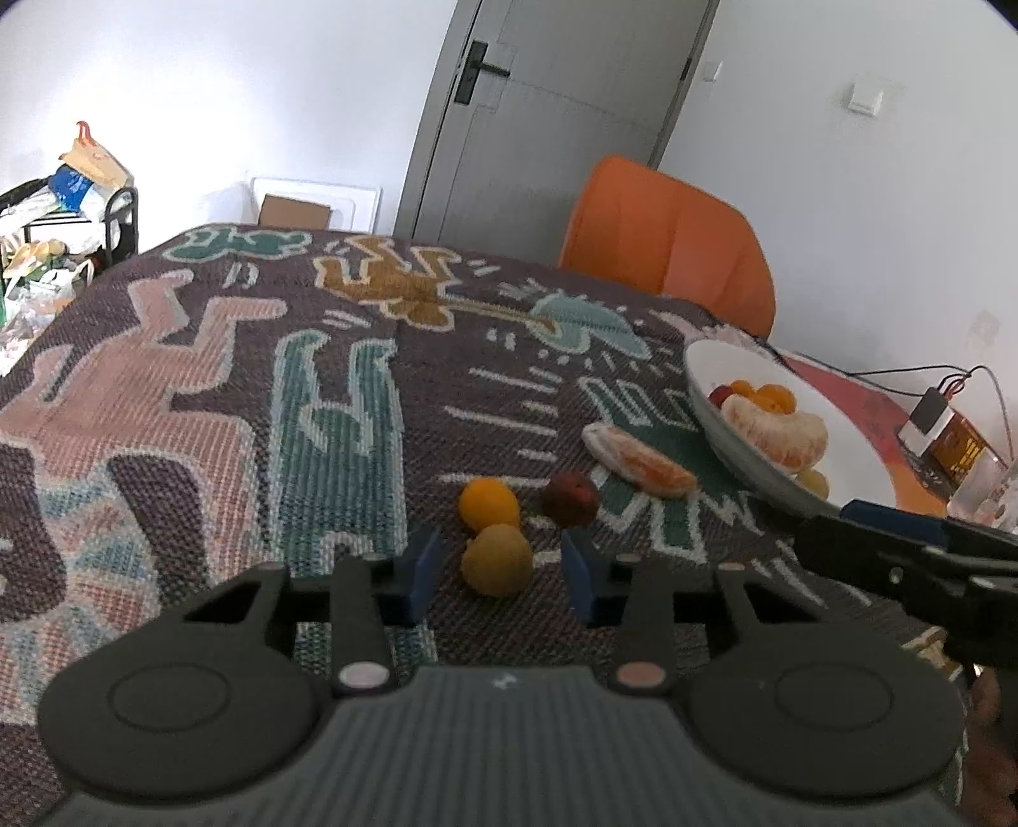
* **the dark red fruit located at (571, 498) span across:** 1.1 inches
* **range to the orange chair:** 30.9 inches
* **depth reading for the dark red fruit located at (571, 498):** 8.0 inches
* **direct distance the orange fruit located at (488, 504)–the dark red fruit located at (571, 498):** 1.6 inches
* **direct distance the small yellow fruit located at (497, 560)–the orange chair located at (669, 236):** 31.5 inches
